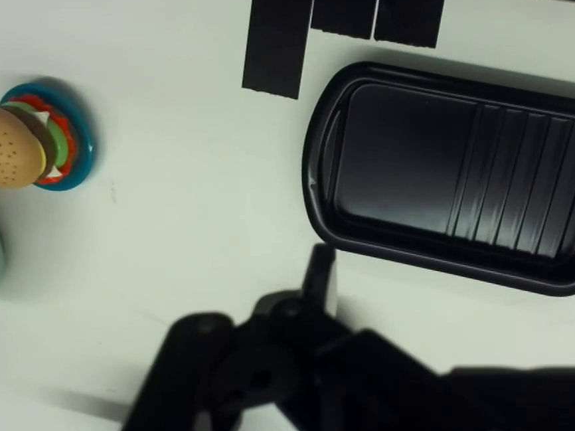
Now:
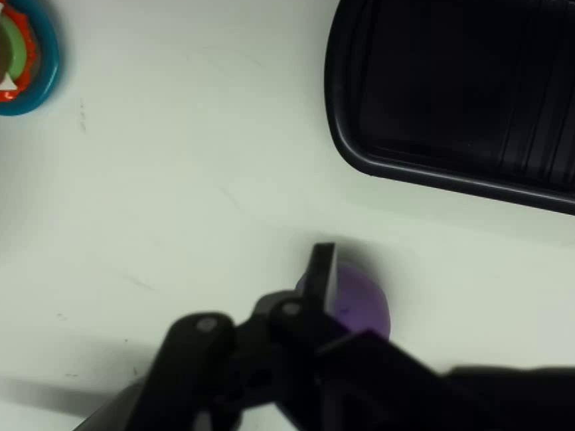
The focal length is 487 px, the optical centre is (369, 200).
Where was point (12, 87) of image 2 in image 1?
[58, 174]
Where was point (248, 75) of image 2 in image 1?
[244, 162]
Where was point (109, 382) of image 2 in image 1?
hidden
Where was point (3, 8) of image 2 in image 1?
[49, 115]
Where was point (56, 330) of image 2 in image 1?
[98, 355]
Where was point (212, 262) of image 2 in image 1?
[219, 308]
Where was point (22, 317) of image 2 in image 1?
[71, 344]
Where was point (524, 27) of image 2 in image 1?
[469, 130]
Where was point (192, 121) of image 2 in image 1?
[199, 198]
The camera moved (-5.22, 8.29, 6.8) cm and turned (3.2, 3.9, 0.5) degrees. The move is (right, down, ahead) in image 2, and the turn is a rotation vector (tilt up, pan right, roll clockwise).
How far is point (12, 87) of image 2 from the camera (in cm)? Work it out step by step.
Same point in image 1: (58, 174)
Lens distortion: small
With the camera's turn undone = (58, 174) rotated by (-3.2, -3.9, -0.5) degrees = (9, 204)
Disparity in y = 204 − 87 = 117 px
Pixels from centre = 204 − 200 = 4 px
Depth = (focal length × move down − pixels from centre × move ahead) / disparity = (487 × 8.29 − 4 × 6.8) / 117 = (4037.23 − 27.2) / 117 = 4010.03 / 117 = 34.3 cm
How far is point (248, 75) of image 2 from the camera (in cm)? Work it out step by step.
Same point in image 1: (244, 162)
Lens distortion: small
With the camera's turn undone = (244, 162) rotated by (-3.2, -3.9, -0.5) degrees = (208, 190)
Disparity in y = 190 − 75 = 115 px
Pixels from centre = 190 − 200 = -10 px
Depth = (focal length × move down − pixels from centre × move ahead) / disparity = (487 × 8.29 − (-10) × 6.8) / 115 = (4037.23 − (-68)) / 115 = 4105.23 / 115 = 35.7 cm
